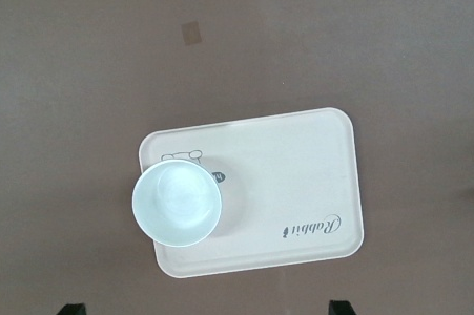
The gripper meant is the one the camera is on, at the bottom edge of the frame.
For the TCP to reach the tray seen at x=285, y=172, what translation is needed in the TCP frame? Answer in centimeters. right 8.1, up 0.1, forward 42.4
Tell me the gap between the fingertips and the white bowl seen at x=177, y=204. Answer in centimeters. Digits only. 42.4
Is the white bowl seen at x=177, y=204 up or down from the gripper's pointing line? down
